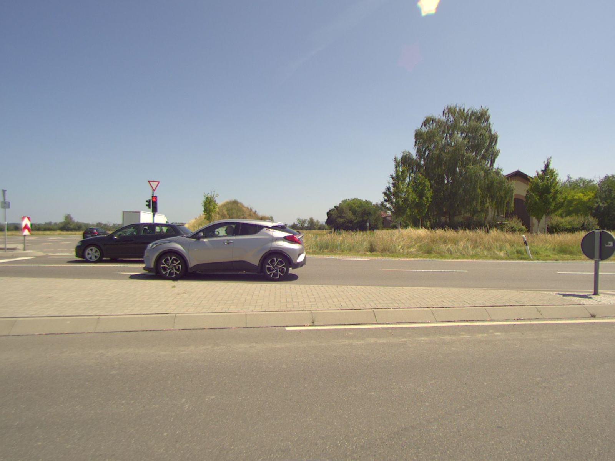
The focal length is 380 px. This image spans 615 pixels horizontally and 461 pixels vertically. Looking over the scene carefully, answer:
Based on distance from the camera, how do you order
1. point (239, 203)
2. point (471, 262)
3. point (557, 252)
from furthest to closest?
point (239, 203) > point (557, 252) > point (471, 262)

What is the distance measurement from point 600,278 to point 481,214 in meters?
43.2

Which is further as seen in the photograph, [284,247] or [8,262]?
[8,262]

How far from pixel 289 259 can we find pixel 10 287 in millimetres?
5628

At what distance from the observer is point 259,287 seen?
7216 mm

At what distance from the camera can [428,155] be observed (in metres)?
44.5

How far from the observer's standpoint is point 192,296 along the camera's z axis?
6.37 m

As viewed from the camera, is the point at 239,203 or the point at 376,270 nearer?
the point at 376,270

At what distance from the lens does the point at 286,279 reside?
9.29m

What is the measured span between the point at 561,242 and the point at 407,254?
10274 millimetres

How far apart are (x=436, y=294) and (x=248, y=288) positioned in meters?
3.51

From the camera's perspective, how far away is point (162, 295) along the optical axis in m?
6.29

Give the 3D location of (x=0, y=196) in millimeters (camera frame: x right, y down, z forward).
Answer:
(-13674, -1434, 16956)

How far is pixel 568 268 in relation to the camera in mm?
12743

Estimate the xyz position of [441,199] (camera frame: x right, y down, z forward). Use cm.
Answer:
(1572, -349, 4441)

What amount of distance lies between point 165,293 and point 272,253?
3504mm

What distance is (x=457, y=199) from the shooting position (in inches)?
1671

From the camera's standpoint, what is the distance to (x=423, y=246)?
2084 centimetres

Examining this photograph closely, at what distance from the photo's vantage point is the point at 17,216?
15.9 metres

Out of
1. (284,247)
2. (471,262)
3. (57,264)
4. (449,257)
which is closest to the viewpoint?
(284,247)

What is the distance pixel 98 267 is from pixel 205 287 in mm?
5676

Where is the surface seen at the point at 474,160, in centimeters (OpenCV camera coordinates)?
(2013, -812, 4550)

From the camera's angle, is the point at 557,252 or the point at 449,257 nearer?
the point at 449,257
